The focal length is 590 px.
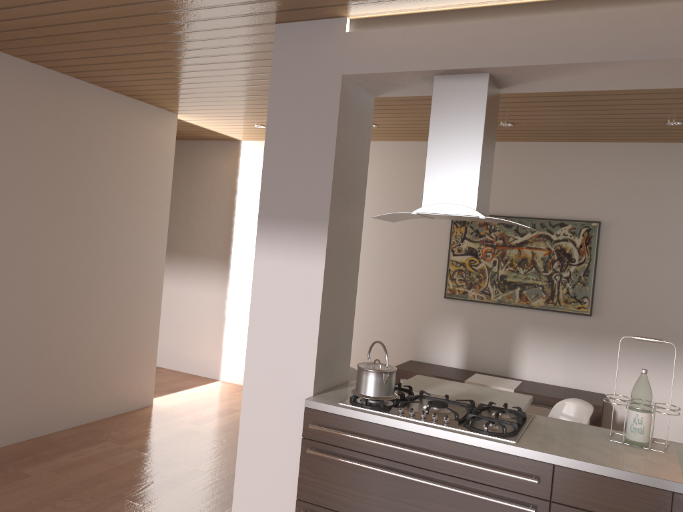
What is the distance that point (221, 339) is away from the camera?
665cm

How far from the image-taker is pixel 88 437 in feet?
14.8

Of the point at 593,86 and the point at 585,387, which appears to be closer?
the point at 593,86

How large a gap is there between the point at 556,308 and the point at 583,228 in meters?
0.72

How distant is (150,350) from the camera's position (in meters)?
5.39

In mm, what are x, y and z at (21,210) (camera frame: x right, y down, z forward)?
(-2239, -319, 4133)

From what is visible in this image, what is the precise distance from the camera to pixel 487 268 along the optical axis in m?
5.36

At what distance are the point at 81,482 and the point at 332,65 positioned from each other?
2.96 metres

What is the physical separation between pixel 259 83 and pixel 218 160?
9.07ft

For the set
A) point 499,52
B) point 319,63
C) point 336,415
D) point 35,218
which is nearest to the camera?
point 499,52

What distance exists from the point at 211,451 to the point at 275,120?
8.88ft

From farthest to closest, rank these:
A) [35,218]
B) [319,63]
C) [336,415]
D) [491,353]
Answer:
[491,353] > [35,218] > [319,63] > [336,415]

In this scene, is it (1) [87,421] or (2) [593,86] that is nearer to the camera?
(2) [593,86]

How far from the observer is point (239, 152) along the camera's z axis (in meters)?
6.60

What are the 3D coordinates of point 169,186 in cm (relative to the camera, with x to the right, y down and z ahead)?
(-158, -64, 543)

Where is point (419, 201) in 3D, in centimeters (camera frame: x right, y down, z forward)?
(75, -53, 568)

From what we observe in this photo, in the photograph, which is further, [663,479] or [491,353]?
[491,353]

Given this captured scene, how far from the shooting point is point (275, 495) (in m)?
2.88

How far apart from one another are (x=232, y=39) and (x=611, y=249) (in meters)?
3.51

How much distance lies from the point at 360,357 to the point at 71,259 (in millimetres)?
2821

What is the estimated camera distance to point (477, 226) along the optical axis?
5.41m

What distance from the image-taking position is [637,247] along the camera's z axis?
191 inches

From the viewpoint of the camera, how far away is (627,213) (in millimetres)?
4893
